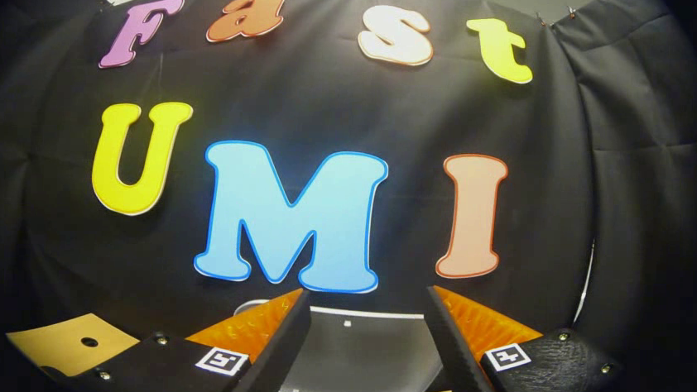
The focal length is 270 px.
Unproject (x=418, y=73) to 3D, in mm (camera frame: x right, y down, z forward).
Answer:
(145, -296, 491)

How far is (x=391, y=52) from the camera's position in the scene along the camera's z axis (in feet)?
1.615

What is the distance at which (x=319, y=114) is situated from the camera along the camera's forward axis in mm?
468

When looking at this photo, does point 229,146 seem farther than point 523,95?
No

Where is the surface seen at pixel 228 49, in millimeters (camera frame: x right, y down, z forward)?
(-287, -369, 468)

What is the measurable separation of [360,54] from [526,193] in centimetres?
50.2

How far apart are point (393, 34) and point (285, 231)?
21.11 inches

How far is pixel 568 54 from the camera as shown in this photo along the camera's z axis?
1.607 ft

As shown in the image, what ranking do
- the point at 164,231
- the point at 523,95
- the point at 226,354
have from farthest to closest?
the point at 523,95, the point at 164,231, the point at 226,354

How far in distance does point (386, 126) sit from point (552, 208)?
435mm

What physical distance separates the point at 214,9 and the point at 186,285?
29.87 inches

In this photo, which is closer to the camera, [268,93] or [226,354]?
[226,354]

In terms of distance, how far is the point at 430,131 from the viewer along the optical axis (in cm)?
47.7

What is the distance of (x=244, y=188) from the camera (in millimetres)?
439

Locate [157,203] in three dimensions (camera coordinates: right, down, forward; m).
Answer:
(-0.383, 0.026, 0.426)

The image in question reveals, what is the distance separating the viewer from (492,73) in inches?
19.70

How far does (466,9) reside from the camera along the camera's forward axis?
51.7cm

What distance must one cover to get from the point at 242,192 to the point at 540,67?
823mm

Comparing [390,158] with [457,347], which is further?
[390,158]

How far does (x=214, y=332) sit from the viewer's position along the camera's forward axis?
9.2 cm

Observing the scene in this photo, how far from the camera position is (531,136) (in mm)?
491

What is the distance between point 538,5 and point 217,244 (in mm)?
1332

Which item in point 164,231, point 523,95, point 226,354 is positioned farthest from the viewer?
point 523,95
